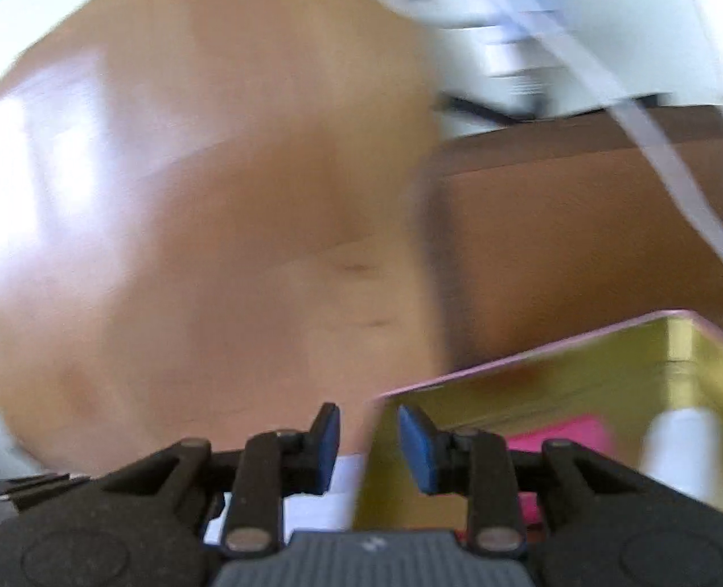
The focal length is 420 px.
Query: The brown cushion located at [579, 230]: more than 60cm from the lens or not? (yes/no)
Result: No.
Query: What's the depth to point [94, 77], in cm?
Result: 31.9cm.
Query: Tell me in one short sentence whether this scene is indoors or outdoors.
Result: The scene appears to be indoors.
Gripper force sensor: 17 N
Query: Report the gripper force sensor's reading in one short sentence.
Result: The gripper force sensor reads 17 N.
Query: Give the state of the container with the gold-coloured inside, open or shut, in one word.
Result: Open
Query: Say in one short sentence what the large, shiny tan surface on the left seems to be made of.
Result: It seems to be made of wood.
